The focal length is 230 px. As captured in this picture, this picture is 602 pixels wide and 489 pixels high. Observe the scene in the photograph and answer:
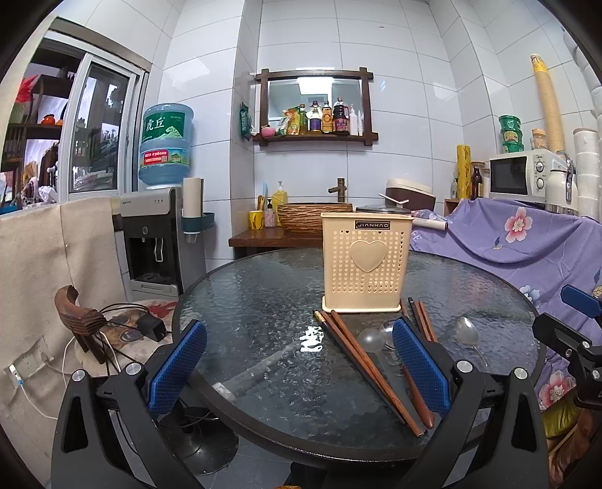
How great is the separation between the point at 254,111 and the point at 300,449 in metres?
1.595

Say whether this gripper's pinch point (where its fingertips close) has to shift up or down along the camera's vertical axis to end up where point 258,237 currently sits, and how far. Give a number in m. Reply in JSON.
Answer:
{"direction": "up", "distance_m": 0.106}

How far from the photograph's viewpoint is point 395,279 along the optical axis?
0.343 meters

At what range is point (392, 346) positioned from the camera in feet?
0.838

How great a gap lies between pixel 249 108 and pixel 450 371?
148.4 cm

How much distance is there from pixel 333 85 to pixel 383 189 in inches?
30.52

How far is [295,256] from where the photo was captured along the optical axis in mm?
721

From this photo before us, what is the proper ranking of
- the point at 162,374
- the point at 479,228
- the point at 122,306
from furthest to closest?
the point at 479,228 → the point at 122,306 → the point at 162,374

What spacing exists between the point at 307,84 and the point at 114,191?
4.334 feet

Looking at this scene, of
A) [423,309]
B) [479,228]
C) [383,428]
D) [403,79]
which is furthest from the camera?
[403,79]

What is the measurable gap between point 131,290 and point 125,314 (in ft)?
1.769

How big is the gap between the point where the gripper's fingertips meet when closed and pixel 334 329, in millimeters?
195

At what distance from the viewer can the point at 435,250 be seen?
34.95 inches

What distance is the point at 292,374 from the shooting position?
0.756 feet

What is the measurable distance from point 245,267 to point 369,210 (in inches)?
25.48

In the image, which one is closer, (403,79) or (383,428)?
(383,428)

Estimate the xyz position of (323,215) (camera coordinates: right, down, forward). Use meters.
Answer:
(0.032, -0.053, 0.327)

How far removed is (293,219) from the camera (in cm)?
105.8

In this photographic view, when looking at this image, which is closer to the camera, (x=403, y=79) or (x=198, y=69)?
(x=198, y=69)

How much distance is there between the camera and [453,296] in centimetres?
38.6

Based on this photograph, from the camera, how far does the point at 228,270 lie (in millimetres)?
586

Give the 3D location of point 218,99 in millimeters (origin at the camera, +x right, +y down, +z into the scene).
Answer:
(-421, -781, 936)

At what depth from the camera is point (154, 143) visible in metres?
0.772

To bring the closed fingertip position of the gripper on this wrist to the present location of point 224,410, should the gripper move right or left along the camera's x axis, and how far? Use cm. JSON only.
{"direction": "left", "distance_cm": 6.9}

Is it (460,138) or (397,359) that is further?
(460,138)

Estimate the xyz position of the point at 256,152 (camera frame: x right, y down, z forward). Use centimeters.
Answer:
(-28.8, -64.7, 137.5)

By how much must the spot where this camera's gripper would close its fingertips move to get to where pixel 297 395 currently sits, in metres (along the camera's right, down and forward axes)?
(-0.003, 0.107, 0.067)
